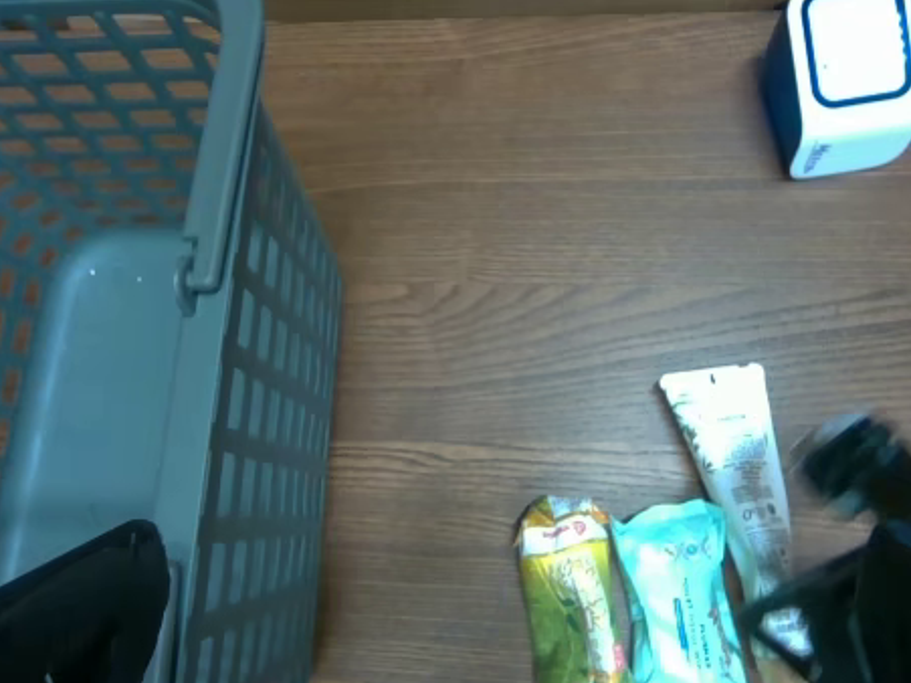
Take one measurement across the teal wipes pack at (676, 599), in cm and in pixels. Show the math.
Real size ≈ 6.1 cm
Endpoints: (631, 606), (725, 593)
Size in pixels = sqrt((725 - 631)^2 + (606 - 593)^2) = 95 px
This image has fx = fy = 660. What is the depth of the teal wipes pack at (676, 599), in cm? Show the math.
Distance from the camera = focal length * real size / size in pixels = 660 * 6.1 / 95 = 42.4 cm
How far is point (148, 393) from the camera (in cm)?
48.2
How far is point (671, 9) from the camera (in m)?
0.572
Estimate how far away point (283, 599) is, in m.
0.360
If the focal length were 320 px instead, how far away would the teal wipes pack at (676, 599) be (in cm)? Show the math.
Distance from the camera = focal length * real size / size in pixels = 320 * 6.1 / 95 = 20.5 cm
